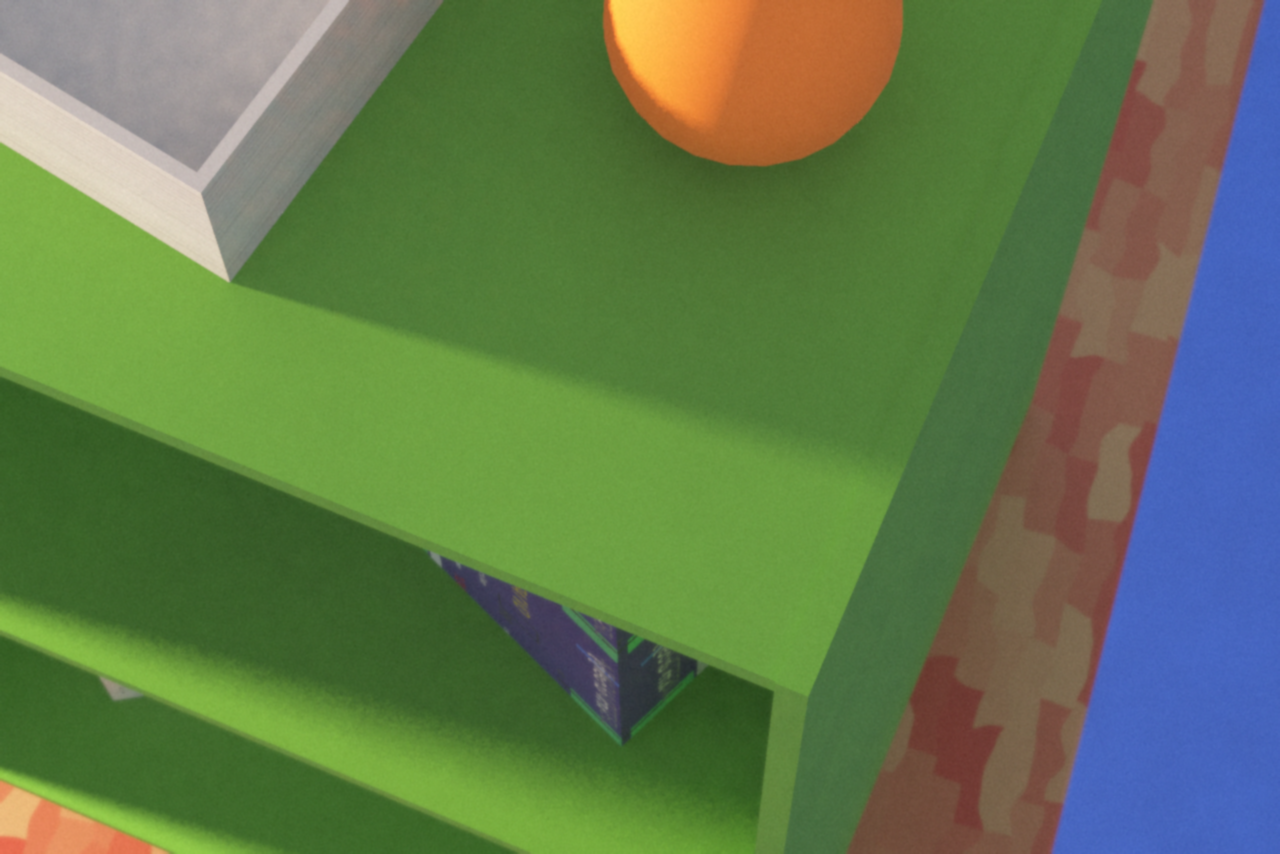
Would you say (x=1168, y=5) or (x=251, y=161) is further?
(x=1168, y=5)

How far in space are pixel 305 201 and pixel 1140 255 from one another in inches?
24.83

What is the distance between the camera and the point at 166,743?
115.6cm

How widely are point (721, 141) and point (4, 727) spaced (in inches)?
23.97

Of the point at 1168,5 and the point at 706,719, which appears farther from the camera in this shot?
the point at 1168,5

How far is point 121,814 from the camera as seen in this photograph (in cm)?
114.7

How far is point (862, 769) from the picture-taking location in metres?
1.003

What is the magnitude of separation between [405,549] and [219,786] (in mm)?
275

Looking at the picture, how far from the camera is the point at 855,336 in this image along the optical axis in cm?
65.0

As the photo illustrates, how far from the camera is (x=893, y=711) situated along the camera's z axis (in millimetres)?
1066

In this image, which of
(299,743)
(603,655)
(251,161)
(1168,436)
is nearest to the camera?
(251,161)

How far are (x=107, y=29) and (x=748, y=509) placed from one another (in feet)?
0.578

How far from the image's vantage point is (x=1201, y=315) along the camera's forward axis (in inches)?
79.40

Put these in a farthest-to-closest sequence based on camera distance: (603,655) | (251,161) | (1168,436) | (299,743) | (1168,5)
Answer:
(1168,436)
(1168,5)
(299,743)
(603,655)
(251,161)

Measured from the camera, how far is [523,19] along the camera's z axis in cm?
67.7

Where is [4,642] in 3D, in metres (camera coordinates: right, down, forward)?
(-0.240, 0.081, 1.171)

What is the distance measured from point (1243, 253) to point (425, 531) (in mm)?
1470

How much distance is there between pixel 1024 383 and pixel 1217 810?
0.889 metres

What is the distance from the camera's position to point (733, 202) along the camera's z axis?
661 millimetres

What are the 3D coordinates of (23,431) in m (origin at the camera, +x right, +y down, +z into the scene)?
(-0.183, 0.001, 0.922)

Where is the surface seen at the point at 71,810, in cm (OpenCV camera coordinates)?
(-21.1, 14.2, 115.2)

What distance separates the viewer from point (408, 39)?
2.207 ft
